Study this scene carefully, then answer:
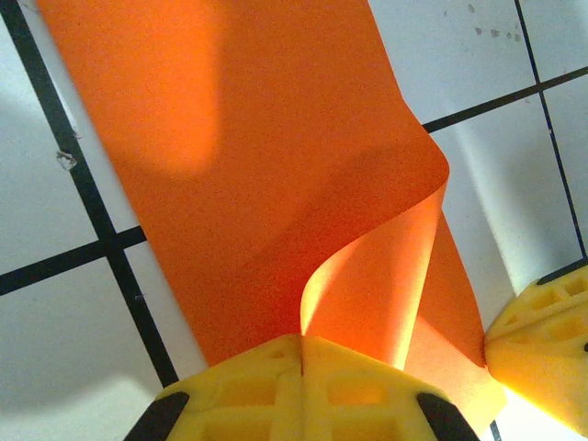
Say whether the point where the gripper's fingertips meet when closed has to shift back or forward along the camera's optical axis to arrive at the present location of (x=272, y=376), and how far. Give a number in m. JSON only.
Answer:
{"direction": "back", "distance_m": 0.022}

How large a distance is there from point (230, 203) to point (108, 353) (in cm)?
4.6

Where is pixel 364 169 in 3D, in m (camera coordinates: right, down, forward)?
(0.024, -0.017, 0.120)

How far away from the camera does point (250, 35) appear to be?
103 mm

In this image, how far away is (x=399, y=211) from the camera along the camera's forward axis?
0.405 ft

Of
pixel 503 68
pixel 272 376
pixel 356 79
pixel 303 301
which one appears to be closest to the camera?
pixel 272 376

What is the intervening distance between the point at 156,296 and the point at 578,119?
22.5cm

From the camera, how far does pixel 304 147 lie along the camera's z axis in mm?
110

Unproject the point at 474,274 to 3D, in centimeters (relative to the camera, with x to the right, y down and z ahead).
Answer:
(7.2, 2.1, 14.4)

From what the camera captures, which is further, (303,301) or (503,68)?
(503,68)

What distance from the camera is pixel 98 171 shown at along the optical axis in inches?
3.28

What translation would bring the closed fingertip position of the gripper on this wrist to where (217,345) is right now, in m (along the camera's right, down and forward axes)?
(-0.021, -0.002, 0.000)

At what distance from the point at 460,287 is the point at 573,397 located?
46mm

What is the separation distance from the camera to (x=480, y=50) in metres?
0.154

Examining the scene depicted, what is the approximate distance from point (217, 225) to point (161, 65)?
4.3cm

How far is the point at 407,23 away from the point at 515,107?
0.070 m

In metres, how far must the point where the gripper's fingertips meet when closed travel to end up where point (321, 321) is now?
0.011

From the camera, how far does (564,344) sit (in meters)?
0.116

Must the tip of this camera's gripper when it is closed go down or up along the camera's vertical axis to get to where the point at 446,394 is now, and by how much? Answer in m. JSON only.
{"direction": "down", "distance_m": 0.029}

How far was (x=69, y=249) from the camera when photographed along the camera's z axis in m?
0.080

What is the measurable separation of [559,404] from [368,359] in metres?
0.091

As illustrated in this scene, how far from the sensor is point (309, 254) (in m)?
0.108

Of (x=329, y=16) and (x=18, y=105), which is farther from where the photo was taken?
(x=329, y=16)

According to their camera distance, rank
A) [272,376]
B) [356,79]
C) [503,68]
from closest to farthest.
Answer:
[272,376]
[356,79]
[503,68]

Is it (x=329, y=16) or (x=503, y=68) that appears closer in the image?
(x=329, y=16)

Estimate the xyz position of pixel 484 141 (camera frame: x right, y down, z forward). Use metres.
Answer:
(0.081, -0.034, 0.152)

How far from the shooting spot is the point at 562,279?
5.59 inches
